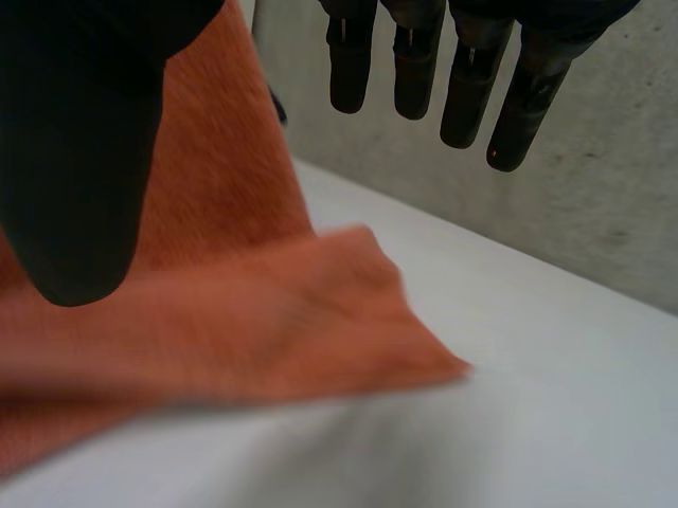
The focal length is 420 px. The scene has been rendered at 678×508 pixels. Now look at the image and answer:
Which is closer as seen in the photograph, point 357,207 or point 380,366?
point 380,366

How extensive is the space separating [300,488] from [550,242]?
57.1 cm

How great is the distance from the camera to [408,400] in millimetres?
280

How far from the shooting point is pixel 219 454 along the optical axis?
21.1 centimetres

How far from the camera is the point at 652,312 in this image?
21.80 inches

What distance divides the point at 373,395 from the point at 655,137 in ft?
1.74

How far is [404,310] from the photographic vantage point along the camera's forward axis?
377 mm

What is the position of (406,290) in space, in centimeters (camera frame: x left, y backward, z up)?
(-7.3, -42.9, -4.1)

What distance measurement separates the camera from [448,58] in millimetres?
672

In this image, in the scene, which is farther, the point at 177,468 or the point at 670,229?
the point at 670,229

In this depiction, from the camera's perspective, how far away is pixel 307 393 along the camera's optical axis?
0.863 ft

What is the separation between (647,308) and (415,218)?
13.63 inches

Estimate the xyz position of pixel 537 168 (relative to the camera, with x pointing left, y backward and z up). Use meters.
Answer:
(-0.307, -0.630, 0.124)

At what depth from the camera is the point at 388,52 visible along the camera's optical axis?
28.88 inches

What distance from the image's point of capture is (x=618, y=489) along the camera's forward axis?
25.0 cm

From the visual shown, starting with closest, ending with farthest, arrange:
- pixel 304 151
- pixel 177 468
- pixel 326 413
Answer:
pixel 177 468
pixel 326 413
pixel 304 151

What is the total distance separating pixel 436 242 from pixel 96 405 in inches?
18.90

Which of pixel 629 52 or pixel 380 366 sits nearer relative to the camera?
pixel 380 366

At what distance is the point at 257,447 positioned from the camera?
0.723 ft

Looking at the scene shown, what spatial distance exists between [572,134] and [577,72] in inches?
3.31

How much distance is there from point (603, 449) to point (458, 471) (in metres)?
0.12

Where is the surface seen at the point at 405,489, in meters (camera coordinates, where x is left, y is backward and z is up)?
(-0.037, -0.218, -0.126)

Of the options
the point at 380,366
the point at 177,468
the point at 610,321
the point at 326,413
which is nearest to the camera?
the point at 177,468
